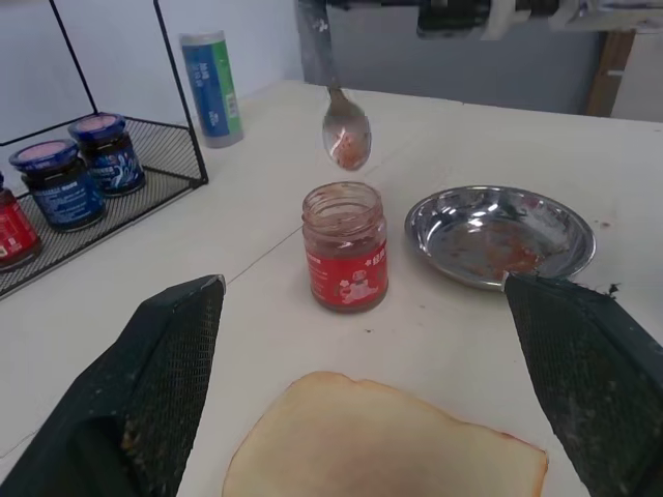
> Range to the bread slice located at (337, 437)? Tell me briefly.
0.210 m from the camera.
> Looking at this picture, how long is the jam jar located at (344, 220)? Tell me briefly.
close to 0.090 m
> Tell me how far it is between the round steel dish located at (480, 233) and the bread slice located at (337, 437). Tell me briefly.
Looks like 0.216 m.
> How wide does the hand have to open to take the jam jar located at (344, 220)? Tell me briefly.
0.053 m wide.
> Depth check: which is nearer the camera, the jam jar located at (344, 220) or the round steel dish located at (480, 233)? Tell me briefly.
Should be the jam jar.
